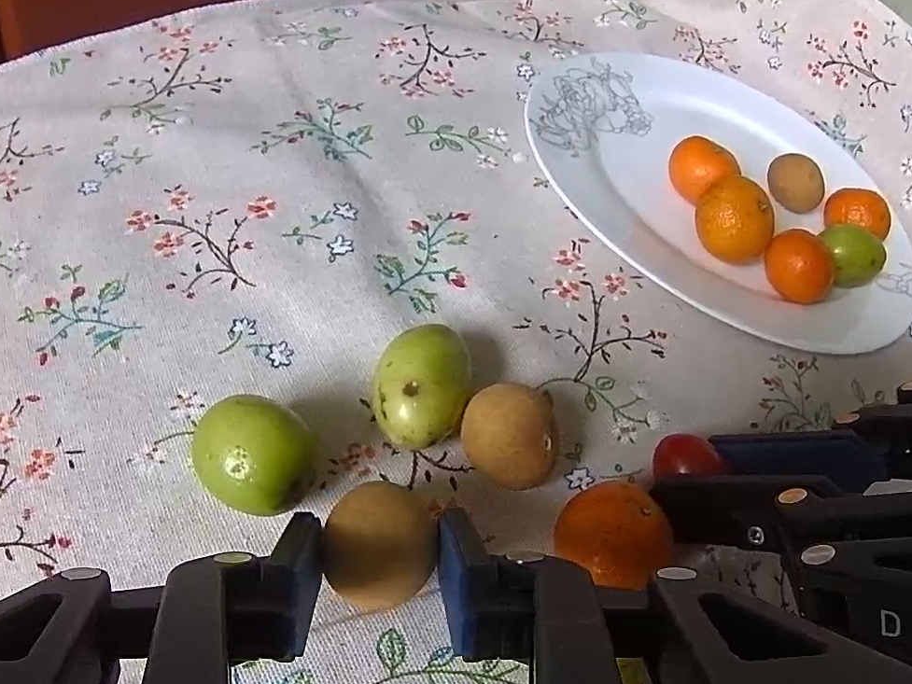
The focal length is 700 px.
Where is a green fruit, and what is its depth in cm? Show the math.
Pixel: (251, 446)
Endpoints: (196, 425), (311, 483)
Span in pixels = √((311 - 196)² + (483 - 425)²) = 129 px
Actual span ≈ 3.2 cm
Depth = focal length × actual span / span in pixels = 700 × 3.2 / 129 = 17.4 cm
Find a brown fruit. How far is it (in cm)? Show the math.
Pixel: (511, 438)
Endpoints: (509, 383), (509, 488)
Span in pixels = 488 - 383 = 105 px
Actual span ≈ 2.9 cm
Depth = focal length × actual span / span in pixels = 700 × 2.9 / 105 = 19.3 cm
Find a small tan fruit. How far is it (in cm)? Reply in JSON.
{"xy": [381, 530], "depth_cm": 14.3}
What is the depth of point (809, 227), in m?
0.28
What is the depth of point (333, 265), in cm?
23.4
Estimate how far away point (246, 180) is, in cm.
25.9
